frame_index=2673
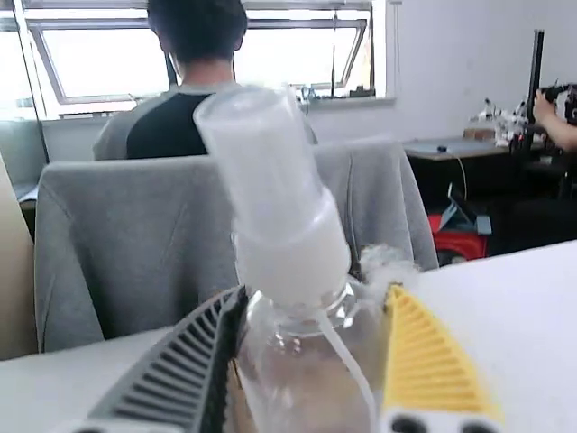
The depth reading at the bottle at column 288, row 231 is 0.10 m.
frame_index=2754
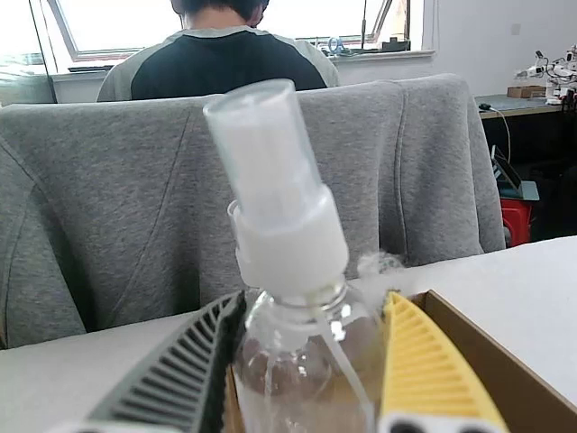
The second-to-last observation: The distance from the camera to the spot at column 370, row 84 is 2.49 m.
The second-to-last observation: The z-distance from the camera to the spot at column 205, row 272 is 0.49 m.
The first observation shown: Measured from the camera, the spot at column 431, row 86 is 2.48 m away.
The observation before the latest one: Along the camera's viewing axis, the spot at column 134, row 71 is 2.13 m out.
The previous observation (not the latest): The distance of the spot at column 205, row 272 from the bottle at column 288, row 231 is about 0.41 m.
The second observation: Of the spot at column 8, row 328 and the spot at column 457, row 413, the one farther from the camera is the spot at column 8, row 328.
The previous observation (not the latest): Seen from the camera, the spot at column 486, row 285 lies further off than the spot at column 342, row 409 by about 0.39 m.
